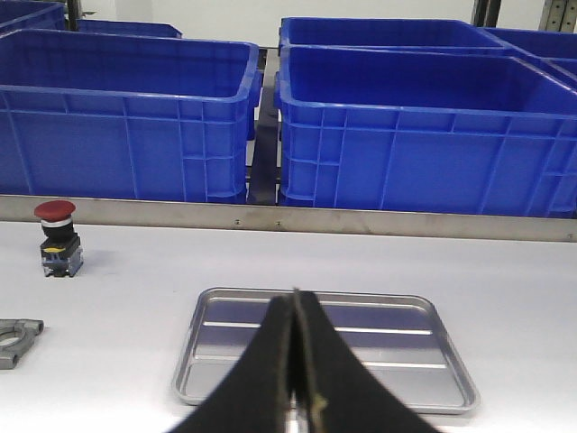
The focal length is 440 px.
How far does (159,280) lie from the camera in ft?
1.560

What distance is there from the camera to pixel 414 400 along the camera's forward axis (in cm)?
33.8

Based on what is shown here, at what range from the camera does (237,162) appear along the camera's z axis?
22.50 inches

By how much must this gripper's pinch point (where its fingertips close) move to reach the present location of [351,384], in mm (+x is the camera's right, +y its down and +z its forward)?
(9, -2, -43)

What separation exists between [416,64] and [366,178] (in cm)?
30.4

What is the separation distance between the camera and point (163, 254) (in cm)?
52.7

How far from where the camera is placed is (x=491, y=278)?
0.504 metres

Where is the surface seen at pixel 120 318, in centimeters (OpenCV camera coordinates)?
(-16.1, 10.4, 41.6)

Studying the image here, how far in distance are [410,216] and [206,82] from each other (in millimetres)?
433

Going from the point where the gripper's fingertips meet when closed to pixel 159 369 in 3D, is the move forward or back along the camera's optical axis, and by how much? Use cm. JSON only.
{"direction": "forward", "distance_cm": 24.3}

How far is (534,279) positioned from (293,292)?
27.8 cm

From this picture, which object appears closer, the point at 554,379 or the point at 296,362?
the point at 296,362

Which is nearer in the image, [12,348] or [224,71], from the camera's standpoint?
[12,348]

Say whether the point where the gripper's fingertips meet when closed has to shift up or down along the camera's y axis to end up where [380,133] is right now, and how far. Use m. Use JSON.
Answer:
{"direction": "up", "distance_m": 0.121}

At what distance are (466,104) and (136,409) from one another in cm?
71.2

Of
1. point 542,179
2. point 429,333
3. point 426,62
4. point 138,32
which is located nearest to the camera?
point 429,333

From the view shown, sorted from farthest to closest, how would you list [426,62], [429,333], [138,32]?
[138,32], [426,62], [429,333]

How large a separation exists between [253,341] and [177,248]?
47.2 centimetres

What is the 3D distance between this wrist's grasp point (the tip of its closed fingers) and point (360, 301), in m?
0.342

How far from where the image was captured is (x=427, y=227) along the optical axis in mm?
589

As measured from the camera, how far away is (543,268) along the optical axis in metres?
0.528

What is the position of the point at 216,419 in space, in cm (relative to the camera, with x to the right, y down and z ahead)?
(-1.1, 3.1, 6.5)

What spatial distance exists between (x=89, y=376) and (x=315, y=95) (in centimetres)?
58.0

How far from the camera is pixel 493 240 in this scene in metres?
0.592

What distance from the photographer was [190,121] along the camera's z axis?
52.9cm

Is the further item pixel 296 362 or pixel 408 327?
pixel 408 327

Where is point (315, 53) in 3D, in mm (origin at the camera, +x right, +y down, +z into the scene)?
(39, -259, 747)
